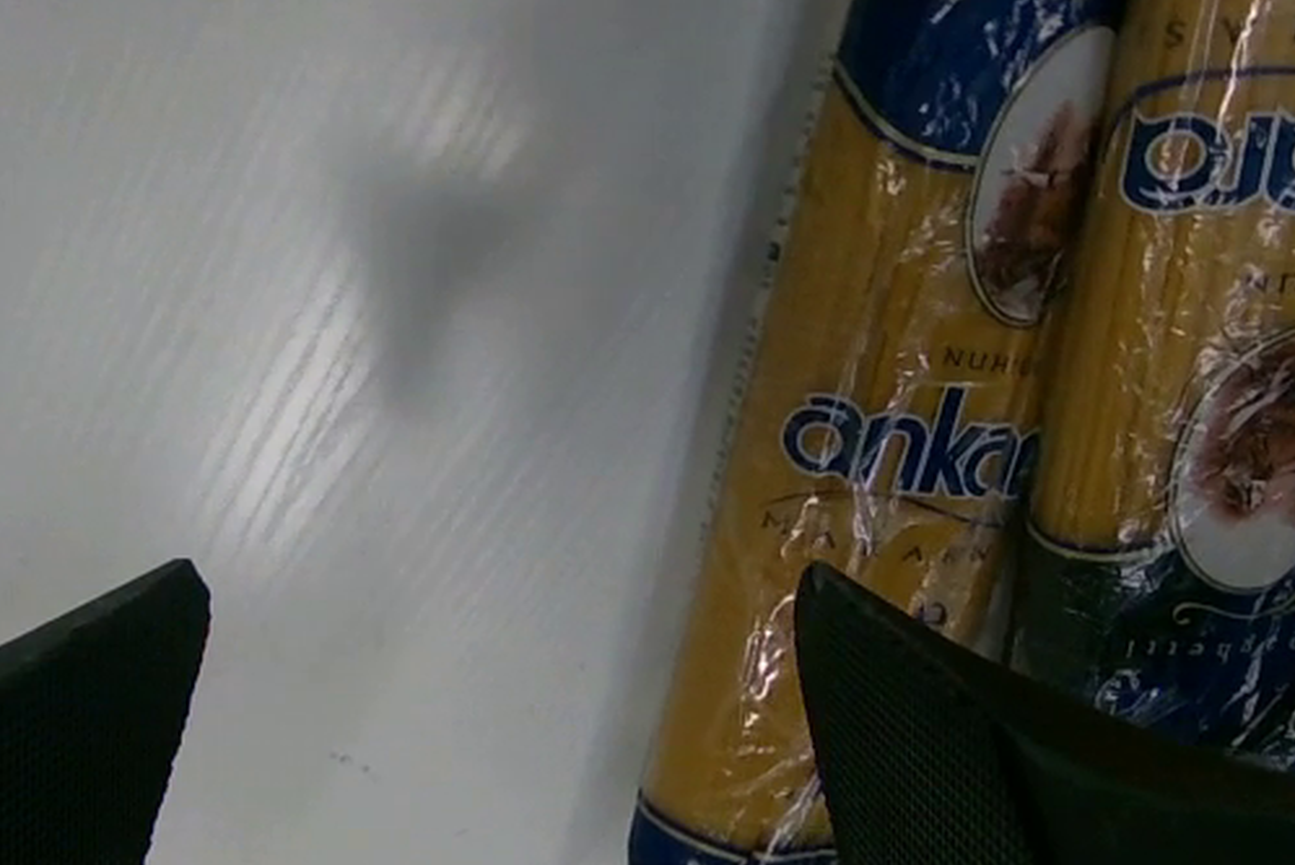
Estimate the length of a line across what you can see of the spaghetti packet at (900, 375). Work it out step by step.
True span ≈ 5.9 cm
Edge pixels: (761, 338), (1034, 411)
Apparent span = sqrt((1034 - 761)^2 + (411 - 338)^2) = 283 px
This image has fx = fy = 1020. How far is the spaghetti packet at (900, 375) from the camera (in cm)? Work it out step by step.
Depth = focal length * true span / apparent span = 1020 * 5.9 / 283 = 21.3 cm
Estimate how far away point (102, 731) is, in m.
0.114
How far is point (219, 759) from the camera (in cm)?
26.8
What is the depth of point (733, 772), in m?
0.232
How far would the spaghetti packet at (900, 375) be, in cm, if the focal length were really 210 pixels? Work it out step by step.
Depth = focal length * true span / apparent span = 210 * 5.9 / 283 = 4.4 cm
